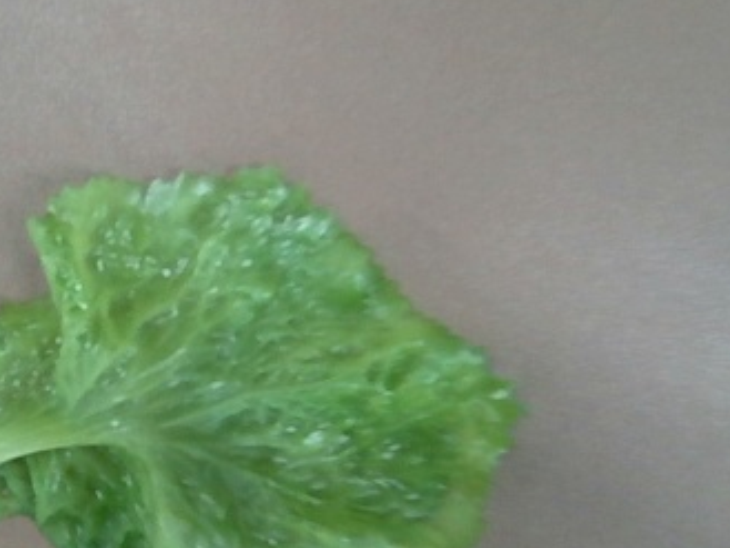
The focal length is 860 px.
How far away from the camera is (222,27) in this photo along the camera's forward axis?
190 millimetres

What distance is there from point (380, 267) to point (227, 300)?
3.7 cm

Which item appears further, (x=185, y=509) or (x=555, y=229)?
(x=555, y=229)

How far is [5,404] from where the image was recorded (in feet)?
0.579

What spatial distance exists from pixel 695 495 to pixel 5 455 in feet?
0.538

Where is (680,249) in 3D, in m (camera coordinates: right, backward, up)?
(0.073, -0.211, 0.005)

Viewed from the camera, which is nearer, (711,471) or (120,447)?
(120,447)

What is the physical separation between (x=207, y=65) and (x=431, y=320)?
0.077 m

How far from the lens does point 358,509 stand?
19.3cm

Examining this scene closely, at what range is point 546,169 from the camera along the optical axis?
0.670ft

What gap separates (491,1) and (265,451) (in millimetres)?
112

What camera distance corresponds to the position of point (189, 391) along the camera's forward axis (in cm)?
18.3

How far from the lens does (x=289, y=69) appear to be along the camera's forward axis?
19.3 cm

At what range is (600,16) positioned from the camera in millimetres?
203

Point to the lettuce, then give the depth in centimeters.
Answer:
(225,435), 18.4 centimeters

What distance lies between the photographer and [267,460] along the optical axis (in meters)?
0.186

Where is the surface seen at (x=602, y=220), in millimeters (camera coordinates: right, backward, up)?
(55, -207, 12)
